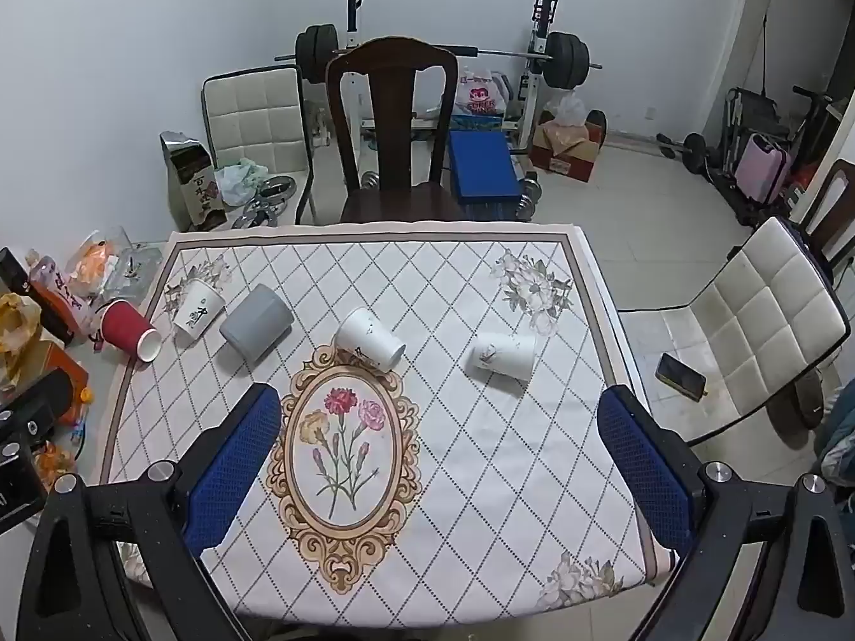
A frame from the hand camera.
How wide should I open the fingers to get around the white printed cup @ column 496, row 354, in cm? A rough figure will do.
6 cm
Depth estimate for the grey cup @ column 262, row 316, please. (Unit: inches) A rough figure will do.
22 in
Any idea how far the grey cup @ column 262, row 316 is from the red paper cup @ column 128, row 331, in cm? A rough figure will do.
27 cm
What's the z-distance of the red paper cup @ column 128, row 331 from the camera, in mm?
512 mm
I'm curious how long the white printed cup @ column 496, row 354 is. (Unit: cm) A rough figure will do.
9 cm
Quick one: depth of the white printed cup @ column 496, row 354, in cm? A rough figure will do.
55 cm
